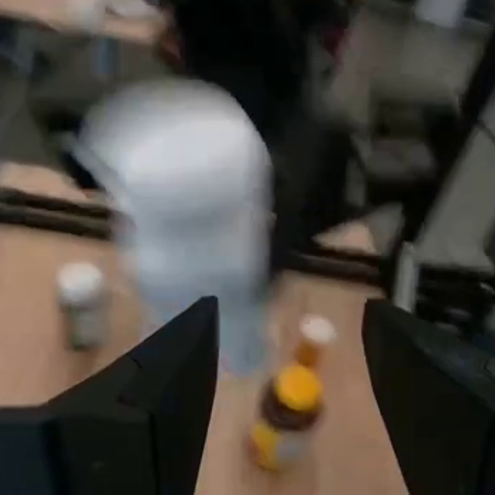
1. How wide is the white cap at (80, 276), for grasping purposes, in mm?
55 mm
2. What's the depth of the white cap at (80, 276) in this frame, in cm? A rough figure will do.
59 cm
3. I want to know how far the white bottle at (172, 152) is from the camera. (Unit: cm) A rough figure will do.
10 cm
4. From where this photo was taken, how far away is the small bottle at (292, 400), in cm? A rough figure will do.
48 cm
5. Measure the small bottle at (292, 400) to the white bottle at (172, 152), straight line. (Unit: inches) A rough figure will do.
17 in
